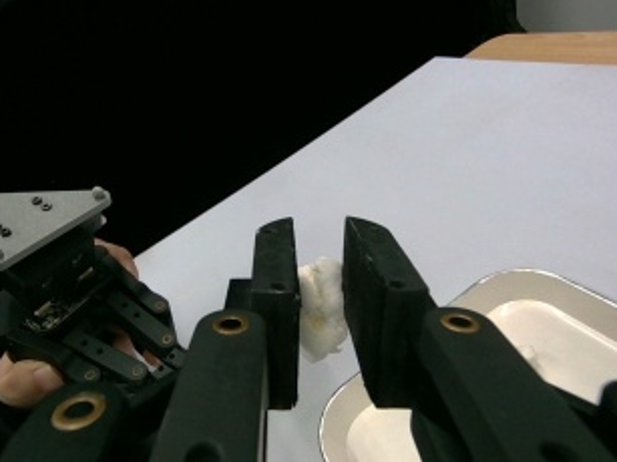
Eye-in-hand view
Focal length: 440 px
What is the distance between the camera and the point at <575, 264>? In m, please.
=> Approximately 0.254 meters.
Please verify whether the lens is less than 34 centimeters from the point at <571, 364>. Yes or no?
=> Yes.
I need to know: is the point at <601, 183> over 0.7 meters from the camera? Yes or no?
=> No.
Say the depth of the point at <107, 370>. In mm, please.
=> Approximately 207 millimeters.
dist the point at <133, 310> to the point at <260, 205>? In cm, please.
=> Approximately 26.0 centimeters.
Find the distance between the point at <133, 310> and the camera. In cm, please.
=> Approximately 23.0 centimeters.
